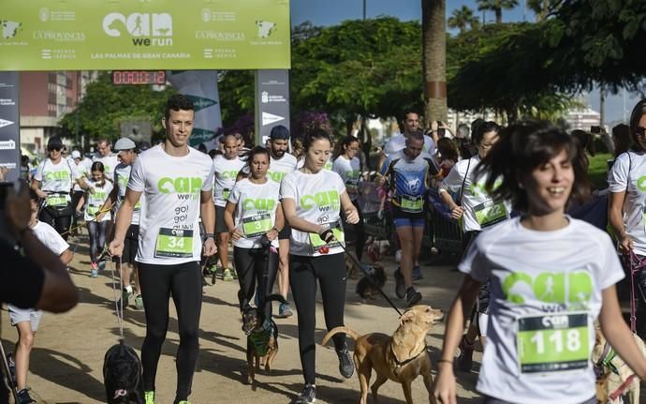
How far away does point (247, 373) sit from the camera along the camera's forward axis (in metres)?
8.23

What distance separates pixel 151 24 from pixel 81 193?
170 inches

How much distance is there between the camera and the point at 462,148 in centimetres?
1041

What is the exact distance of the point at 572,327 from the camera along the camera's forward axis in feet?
11.9

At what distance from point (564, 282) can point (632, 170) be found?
132 inches

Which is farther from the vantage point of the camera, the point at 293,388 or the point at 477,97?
the point at 477,97

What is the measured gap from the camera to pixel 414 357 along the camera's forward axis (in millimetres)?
6434

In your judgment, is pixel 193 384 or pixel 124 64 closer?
pixel 193 384

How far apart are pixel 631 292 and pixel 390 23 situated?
3621 cm

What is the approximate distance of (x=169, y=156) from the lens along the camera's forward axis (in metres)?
6.71

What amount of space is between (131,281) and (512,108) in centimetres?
2327

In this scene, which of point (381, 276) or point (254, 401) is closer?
point (254, 401)

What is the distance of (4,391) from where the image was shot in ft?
11.2

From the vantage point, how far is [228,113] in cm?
4566

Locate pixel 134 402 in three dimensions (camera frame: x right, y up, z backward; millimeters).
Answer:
(-1164, -1236, -6453)

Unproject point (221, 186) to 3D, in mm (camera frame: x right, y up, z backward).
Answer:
(-1375, 215, -14164)

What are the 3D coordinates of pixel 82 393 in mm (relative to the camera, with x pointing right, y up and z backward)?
(-1767, -1406, -7699)

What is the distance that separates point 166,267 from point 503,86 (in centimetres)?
1832

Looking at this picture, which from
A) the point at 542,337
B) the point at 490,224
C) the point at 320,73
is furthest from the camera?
the point at 320,73

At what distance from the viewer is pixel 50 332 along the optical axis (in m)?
10.3

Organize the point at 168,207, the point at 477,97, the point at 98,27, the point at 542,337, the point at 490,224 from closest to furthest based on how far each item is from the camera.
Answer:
the point at 542,337 → the point at 168,207 → the point at 490,224 → the point at 98,27 → the point at 477,97

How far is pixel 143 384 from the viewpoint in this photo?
669 centimetres

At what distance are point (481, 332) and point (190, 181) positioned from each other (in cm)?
243
